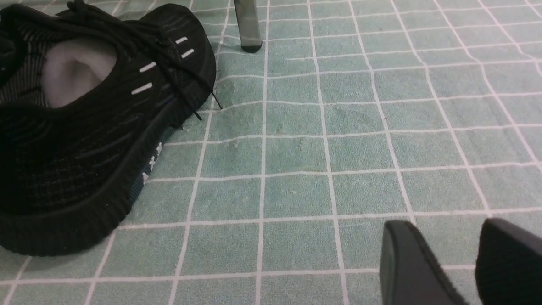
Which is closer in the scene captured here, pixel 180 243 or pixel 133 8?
pixel 180 243

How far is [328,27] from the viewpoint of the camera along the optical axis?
1.553ft

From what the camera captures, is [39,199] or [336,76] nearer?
[39,199]

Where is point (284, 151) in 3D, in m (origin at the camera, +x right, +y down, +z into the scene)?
(0.011, -0.001, 0.332)

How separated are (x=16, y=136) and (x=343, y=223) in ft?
0.70

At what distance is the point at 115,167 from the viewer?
11.39 inches

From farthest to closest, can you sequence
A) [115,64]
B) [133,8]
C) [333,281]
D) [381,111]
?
[133,8], [381,111], [115,64], [333,281]

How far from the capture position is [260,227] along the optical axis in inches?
11.04

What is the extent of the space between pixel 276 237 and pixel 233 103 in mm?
159

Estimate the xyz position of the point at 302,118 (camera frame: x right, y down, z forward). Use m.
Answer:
(0.027, -0.029, 0.360)

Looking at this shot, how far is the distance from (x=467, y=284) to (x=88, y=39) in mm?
306

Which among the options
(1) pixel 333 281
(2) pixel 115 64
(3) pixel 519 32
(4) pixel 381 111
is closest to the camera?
(1) pixel 333 281

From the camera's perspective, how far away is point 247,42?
0.45 meters

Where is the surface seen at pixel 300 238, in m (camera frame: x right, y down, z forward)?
(0.019, 0.056, 0.270)

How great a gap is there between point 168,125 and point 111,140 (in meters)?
0.06

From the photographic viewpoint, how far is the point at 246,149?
339 millimetres

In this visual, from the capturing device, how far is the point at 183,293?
9.92 inches

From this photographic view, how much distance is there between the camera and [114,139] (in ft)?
0.95

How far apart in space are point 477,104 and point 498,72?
5.5 cm

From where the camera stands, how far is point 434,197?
281 mm

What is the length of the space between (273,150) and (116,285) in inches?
5.83

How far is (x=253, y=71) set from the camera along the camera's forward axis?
426 mm
